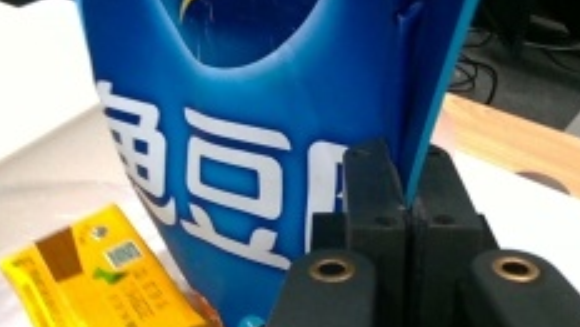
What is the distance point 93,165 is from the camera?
1.058 ft

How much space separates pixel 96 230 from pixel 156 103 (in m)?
0.057

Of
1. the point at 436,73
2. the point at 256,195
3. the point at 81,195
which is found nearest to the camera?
the point at 436,73

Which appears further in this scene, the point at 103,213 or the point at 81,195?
the point at 81,195

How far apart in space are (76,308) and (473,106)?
37.3 centimetres

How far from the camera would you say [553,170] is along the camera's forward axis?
37.9cm

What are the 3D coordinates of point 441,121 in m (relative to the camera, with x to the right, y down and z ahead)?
(0.124, -0.035, 0.435)

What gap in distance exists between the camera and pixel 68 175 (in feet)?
1.011

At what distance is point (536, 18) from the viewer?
1.835m

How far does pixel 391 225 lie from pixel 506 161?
1.141 feet

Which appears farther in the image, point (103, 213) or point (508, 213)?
point (508, 213)

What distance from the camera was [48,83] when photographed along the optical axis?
41.8 cm

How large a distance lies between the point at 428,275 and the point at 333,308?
0.021 meters

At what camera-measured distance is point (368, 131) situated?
0.109 metres

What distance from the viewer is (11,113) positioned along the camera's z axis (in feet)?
1.452

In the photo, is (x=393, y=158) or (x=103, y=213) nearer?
(x=393, y=158)

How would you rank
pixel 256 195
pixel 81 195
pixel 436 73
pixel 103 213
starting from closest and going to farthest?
pixel 436 73 < pixel 256 195 < pixel 103 213 < pixel 81 195

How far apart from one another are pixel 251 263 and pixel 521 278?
98mm

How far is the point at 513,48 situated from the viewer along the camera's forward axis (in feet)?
5.080

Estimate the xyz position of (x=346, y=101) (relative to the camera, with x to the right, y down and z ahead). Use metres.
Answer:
(0.012, -0.013, 0.110)

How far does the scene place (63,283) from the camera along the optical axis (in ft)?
0.556

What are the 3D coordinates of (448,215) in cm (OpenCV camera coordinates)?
(2.4, 0.8, 8.1)

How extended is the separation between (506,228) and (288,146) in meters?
0.233
